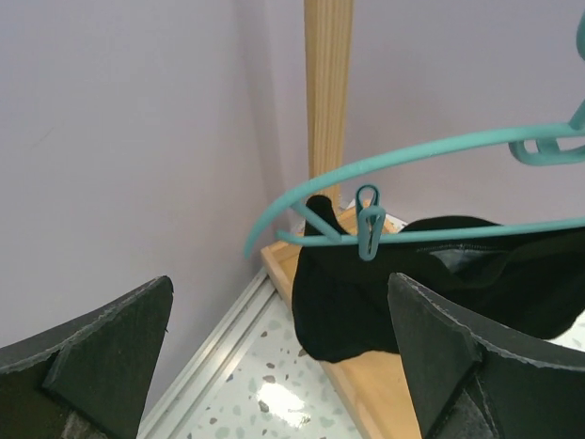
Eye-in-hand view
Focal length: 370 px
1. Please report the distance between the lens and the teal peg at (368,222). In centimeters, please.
25.1 centimeters.
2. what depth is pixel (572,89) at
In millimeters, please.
411 millimeters.
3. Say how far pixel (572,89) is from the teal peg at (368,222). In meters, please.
0.349 meters.
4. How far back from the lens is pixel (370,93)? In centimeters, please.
57.5 centimeters.
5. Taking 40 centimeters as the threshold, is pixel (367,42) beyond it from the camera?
Yes.
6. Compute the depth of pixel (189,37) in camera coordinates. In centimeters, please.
34.3 centimeters.
